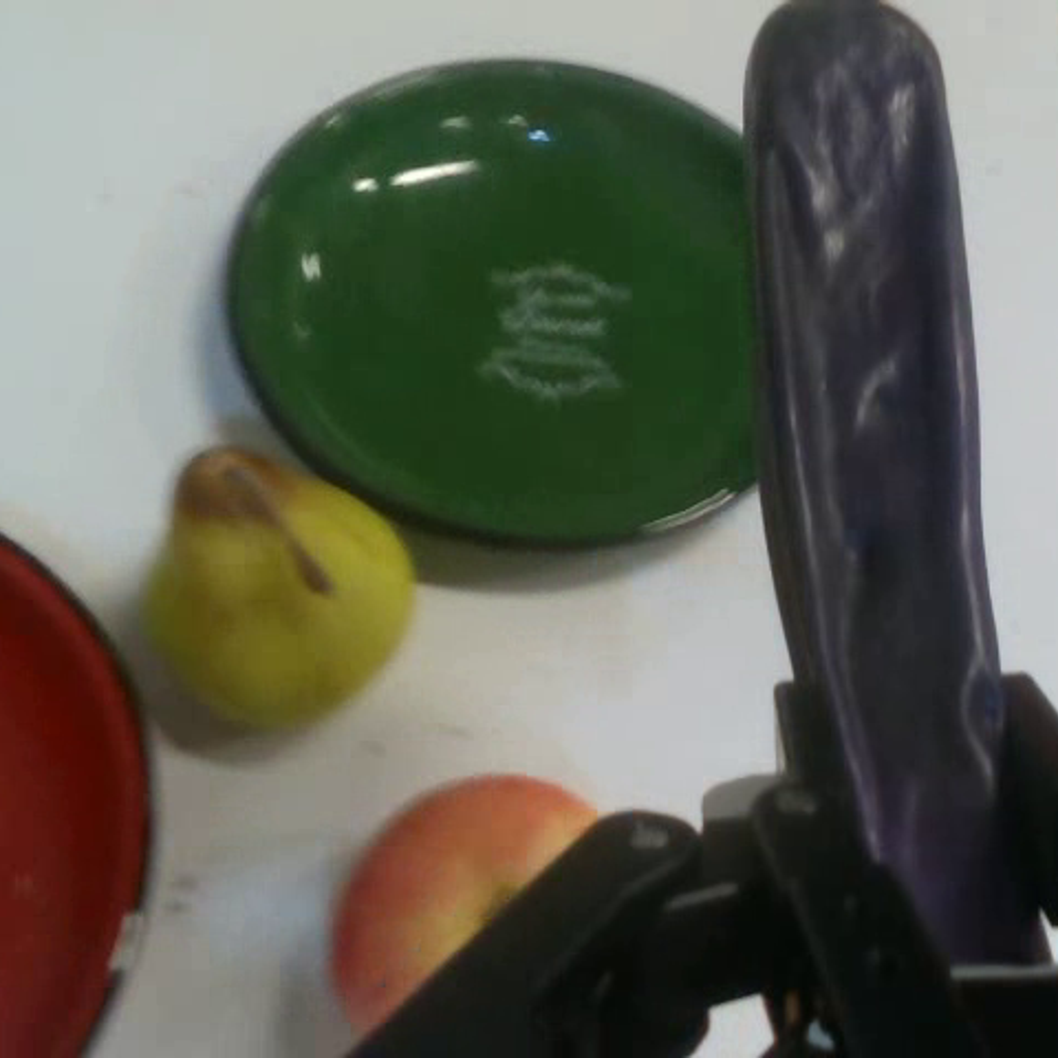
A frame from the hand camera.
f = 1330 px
Give me the width of the pear, please. Use centimeters.
The pear: about 7 cm.
Need depth of the green plate from the camera. Use centimeters.
Estimated at 51 cm.
How far from the camera would you say the apple is in centimeters?
Estimated at 33 cm.
